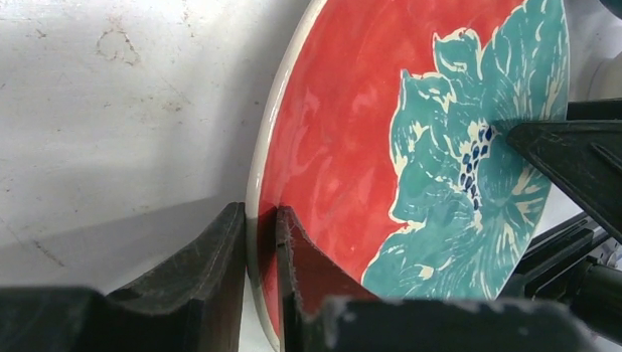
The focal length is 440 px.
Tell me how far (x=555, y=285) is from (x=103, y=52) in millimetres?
417

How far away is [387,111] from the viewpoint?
18.7 centimetres

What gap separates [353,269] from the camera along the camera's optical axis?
19.7cm

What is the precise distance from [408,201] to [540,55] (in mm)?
109

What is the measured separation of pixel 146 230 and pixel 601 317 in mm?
420

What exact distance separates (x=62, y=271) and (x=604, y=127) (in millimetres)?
232

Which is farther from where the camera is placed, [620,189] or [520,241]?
[520,241]

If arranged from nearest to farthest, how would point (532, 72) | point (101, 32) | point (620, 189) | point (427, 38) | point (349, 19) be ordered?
point (101, 32) < point (349, 19) < point (427, 38) < point (620, 189) < point (532, 72)

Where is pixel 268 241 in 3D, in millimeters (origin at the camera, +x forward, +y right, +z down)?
(149, -15, 22)

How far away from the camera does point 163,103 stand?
0.431 ft

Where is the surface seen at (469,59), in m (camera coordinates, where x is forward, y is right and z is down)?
(0.214, 0.076, -0.056)

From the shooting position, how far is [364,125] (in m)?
0.179

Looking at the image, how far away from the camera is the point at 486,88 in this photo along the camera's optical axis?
0.756 ft

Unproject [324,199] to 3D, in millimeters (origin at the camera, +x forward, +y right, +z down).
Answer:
(173, 5, 9)

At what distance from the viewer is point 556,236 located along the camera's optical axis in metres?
0.385

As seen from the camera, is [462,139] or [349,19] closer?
[349,19]

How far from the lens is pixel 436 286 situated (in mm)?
245

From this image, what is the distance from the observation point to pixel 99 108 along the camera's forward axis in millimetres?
119

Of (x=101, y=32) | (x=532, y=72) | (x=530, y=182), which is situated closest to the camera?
(x=101, y=32)

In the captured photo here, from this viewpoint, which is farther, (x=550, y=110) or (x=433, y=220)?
(x=550, y=110)

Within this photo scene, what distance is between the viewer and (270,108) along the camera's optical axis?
0.458ft

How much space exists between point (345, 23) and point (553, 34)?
0.142m

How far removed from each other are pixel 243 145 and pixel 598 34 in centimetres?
30.4
